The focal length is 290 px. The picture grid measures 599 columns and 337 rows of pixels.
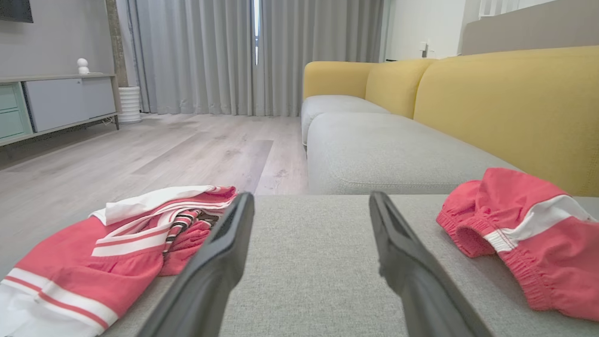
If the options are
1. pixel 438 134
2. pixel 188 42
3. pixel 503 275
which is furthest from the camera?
pixel 188 42

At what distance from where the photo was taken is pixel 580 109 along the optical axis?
2.171 feet

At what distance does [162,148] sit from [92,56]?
4.924 ft

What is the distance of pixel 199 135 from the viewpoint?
263.8 cm

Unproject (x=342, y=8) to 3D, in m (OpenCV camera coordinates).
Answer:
(0.506, -1.899, 3.477)

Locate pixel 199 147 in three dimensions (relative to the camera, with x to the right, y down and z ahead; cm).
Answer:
(-74.8, -15.4, 223.4)

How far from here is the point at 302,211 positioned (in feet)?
1.40

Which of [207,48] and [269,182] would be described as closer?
[269,182]

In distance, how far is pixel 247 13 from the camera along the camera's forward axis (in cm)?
347.8

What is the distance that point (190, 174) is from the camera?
1668 millimetres

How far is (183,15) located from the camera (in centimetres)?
347.2

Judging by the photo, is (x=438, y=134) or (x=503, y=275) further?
(x=438, y=134)

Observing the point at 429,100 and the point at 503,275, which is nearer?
the point at 503,275

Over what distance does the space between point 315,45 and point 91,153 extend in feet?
8.70

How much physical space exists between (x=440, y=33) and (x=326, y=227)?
2151 mm

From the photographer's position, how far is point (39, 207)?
4.096 ft

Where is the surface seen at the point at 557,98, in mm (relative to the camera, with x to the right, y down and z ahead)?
(673, -183, 726)

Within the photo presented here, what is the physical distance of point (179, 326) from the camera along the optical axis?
0.06 m

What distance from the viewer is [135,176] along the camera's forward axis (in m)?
1.63

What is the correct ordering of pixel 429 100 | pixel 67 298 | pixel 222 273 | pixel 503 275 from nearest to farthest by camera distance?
1. pixel 222 273
2. pixel 67 298
3. pixel 503 275
4. pixel 429 100

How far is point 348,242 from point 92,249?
0.865 feet

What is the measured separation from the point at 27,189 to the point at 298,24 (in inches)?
120.92

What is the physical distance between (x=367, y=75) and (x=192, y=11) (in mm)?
2218
